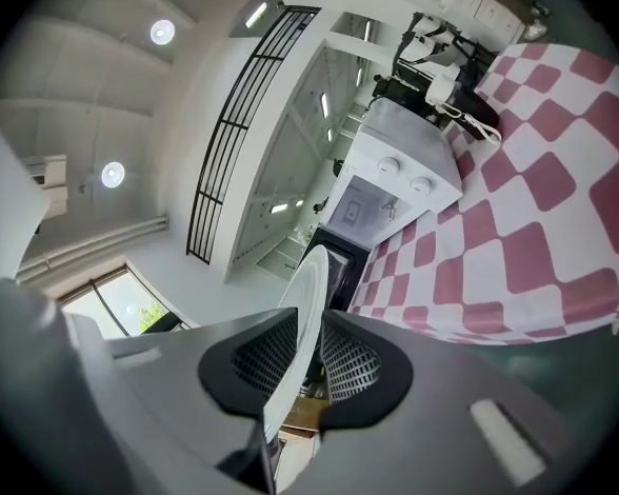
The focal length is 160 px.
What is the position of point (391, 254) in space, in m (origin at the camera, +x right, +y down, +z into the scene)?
(0.266, 0.025, 0.487)

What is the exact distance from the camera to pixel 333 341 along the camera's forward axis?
9.5 cm

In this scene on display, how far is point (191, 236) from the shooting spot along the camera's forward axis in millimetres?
2616

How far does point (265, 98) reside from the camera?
159.7 cm

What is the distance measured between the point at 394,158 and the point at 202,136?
119.35 inches

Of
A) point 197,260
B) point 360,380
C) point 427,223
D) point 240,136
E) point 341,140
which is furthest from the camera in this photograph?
point 341,140

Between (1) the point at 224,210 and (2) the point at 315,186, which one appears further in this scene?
(2) the point at 315,186

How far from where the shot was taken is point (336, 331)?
92 mm

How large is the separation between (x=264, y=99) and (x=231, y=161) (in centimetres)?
104.7

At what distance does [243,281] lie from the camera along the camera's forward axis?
291.5cm

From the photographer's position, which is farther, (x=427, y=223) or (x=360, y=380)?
(x=427, y=223)

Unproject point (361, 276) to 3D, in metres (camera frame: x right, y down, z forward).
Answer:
(0.209, 0.118, 0.622)

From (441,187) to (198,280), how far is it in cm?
328.0

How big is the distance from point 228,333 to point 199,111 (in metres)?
3.324

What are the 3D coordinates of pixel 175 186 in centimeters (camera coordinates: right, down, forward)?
(-249.2, -107.7, 231.3)

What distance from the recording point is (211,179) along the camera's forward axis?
2.251 m

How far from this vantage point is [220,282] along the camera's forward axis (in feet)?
8.825

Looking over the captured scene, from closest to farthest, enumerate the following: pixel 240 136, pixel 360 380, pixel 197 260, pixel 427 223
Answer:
pixel 360 380 → pixel 427 223 → pixel 240 136 → pixel 197 260

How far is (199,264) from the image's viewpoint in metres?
2.705

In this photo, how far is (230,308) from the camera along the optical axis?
2.492 m

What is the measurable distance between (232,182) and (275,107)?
1202 mm

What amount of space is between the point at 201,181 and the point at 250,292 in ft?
7.035

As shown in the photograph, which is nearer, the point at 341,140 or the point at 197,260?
the point at 197,260
